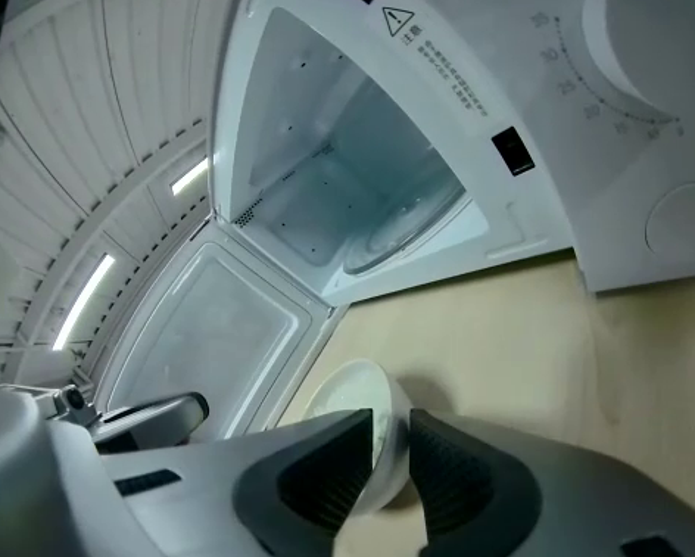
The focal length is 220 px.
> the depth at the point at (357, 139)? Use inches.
15.5 in or so.
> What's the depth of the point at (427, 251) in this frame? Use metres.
Close to 0.174 m.
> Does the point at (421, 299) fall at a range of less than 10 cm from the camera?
No
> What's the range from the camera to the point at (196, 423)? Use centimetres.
Roughly 13.0 cm.
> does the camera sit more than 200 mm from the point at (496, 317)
No
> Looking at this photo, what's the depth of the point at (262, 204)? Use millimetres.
The depth is 348 mm.
